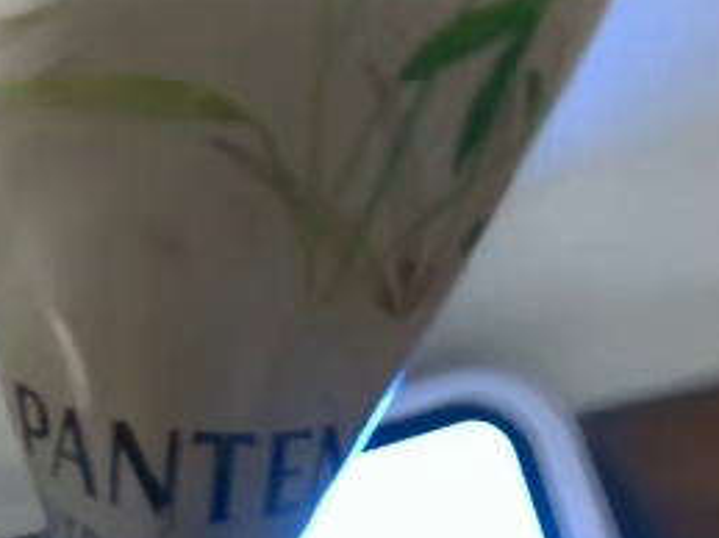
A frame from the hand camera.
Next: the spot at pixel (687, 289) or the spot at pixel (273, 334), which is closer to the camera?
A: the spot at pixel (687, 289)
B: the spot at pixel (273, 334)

B

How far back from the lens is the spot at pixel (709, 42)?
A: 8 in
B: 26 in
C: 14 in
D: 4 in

A

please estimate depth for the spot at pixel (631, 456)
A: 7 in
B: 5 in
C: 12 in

C

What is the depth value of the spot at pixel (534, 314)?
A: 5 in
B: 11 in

B

